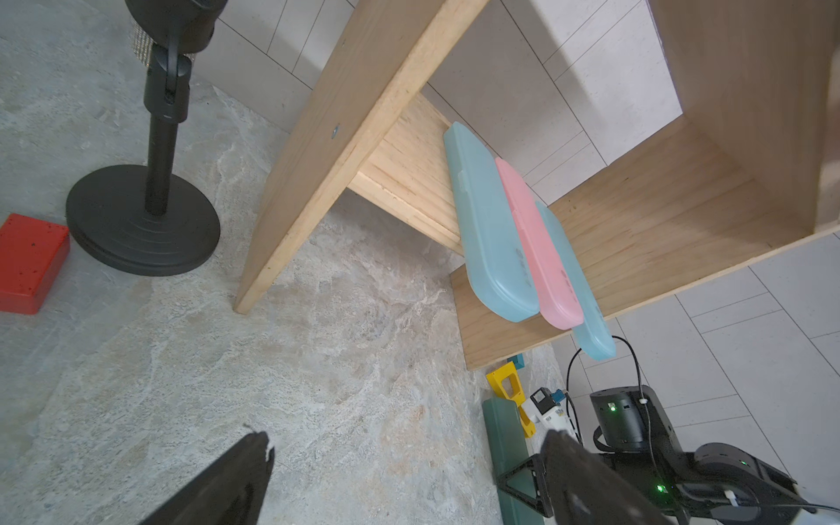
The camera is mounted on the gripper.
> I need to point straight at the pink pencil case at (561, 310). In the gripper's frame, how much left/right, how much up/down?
Right 14.3 cm; down 6.3 cm.
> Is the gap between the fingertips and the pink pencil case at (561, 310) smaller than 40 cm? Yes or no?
Yes.
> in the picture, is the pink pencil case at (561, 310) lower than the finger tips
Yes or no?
No.
